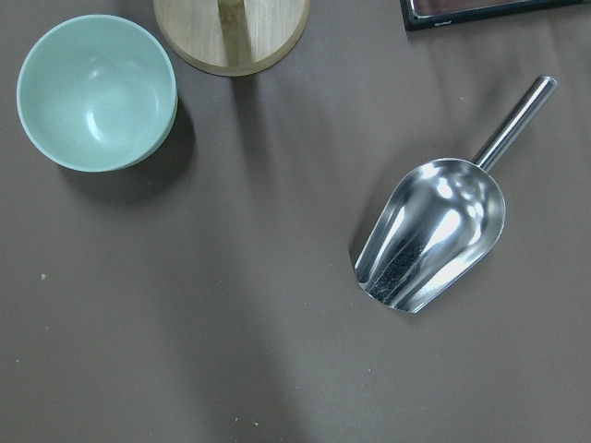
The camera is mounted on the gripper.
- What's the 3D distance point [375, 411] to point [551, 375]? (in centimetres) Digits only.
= 17.0
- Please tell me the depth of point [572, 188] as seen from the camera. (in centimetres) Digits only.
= 40.7
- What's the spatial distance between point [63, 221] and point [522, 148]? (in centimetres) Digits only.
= 44.6
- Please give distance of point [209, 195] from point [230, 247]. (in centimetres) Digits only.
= 5.5
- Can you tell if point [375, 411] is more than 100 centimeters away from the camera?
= no
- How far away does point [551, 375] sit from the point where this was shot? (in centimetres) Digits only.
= 40.2
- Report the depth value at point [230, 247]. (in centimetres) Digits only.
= 40.8
